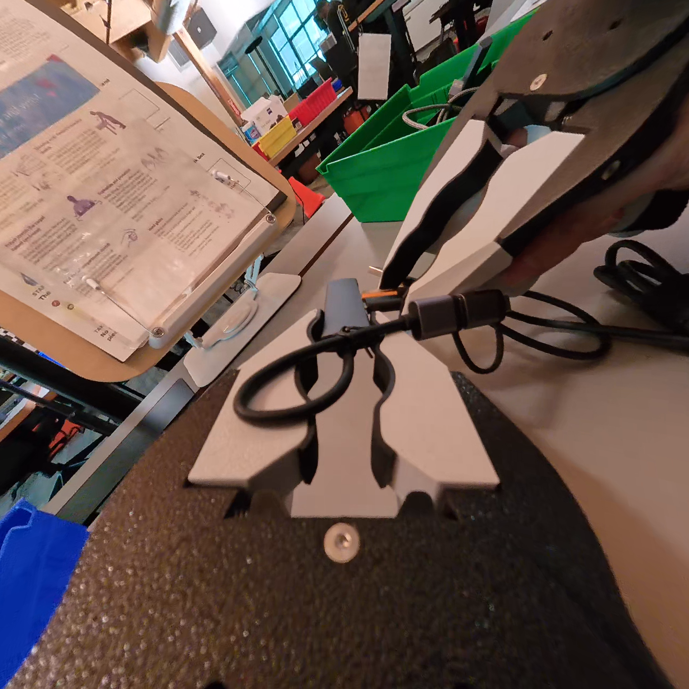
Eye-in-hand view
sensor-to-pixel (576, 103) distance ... 0.106 m.
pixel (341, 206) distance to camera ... 0.591 m.
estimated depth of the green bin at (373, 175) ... 0.354 m.
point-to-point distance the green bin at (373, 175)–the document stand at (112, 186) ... 0.299 m.
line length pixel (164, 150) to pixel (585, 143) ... 0.428 m.
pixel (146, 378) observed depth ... 2.794 m.
